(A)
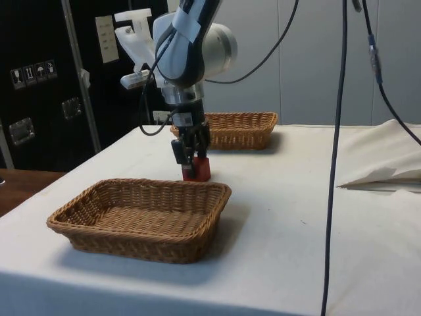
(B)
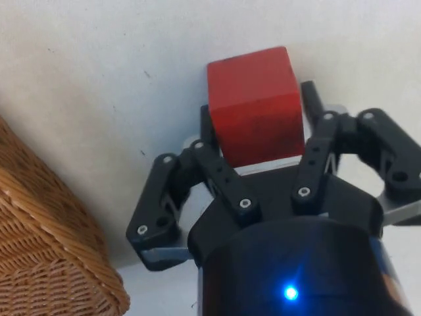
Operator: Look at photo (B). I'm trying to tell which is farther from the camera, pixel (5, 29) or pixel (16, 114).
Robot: Pixel (16, 114)
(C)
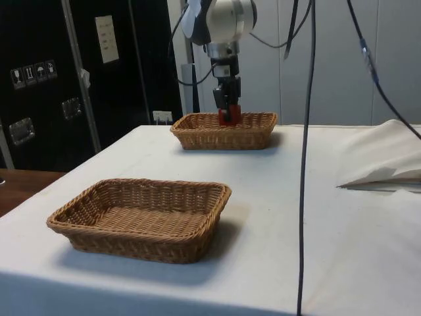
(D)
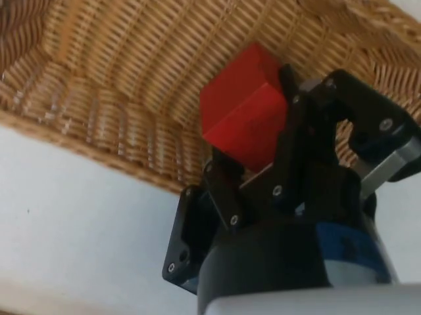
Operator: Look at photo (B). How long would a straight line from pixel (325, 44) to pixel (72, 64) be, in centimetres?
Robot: 15.6 centimeters
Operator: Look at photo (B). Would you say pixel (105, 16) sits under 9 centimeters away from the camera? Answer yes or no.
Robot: No
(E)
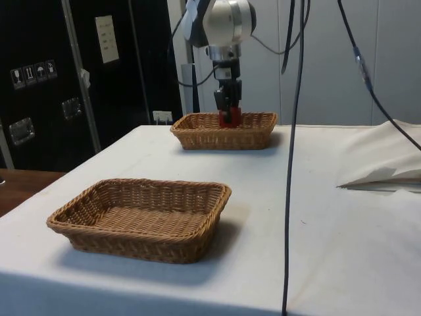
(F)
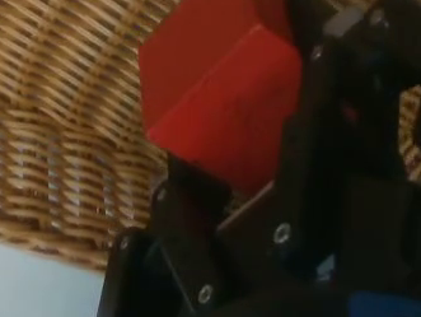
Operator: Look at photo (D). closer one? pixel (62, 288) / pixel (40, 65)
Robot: Pixel (40, 65)
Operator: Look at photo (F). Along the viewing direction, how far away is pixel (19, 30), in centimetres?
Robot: 29.8 centimeters
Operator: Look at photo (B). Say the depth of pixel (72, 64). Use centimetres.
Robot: 24.9 centimeters
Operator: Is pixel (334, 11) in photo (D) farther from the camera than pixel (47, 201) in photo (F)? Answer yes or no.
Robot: No
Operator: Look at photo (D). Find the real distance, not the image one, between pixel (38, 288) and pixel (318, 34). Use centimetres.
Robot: 42.1 centimeters
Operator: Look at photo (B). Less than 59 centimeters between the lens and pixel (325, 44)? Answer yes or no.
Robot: Yes
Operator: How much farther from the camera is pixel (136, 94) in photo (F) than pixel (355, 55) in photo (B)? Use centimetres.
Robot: 6.9 centimeters
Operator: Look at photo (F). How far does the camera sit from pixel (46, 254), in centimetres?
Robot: 30.2 centimeters
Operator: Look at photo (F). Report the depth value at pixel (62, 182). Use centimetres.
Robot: 31.4 centimeters
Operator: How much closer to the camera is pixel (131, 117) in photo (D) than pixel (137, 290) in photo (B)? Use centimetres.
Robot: 13.9 centimeters
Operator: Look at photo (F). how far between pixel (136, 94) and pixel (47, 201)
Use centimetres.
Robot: 5.8 centimeters
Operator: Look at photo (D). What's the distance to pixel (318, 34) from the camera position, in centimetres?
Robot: 29.0 centimeters
